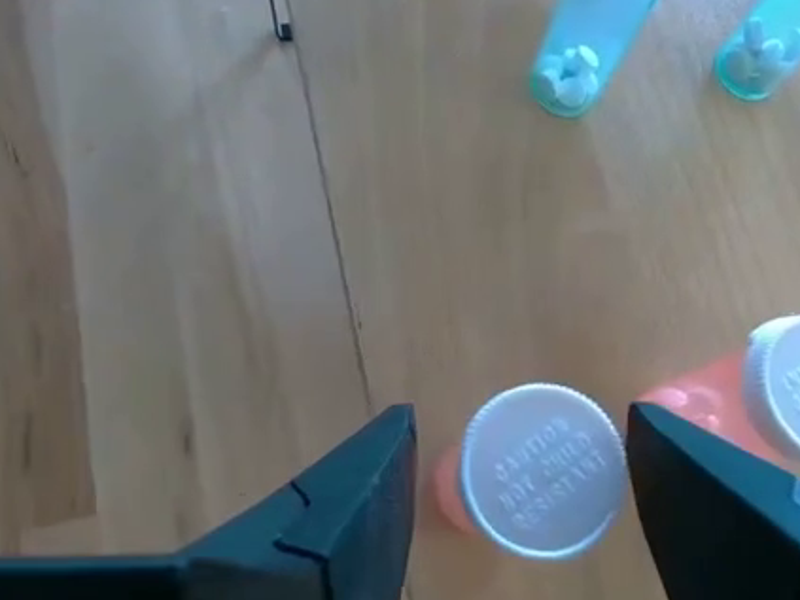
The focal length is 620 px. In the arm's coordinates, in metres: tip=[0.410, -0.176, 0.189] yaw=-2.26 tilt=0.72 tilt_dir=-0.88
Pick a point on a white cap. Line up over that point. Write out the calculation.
White cap: at (543, 476)
Spot straight below the gripper: (533, 426)
Offset right in the image ≈ -0.002 m
Offset up in the image ≈ -0.010 m
Image right, in the arm's axes = (cos(yaw), sin(yaw)) = (cos(-2.26), sin(-2.26)) = (-0.636, -0.772)
Image up, in the arm's axes = (-sin(yaw), cos(yaw)) = (0.772, -0.636)
Move = offset right × image right + offset up × image up = -0.002 × (-0.636, -0.772) + (-0.010) × (0.772, -0.636) = (-0.006, 0.008) m
Goal = tip + move = (0.410, -0.176) + (-0.006, 0.008) = (0.404, -0.168) m
Distance to move = √((-0.006)² + 0.008²) = 0.010 m
Lined up before the move (within 0.02 m)? 0.010 < 0.02, so yes
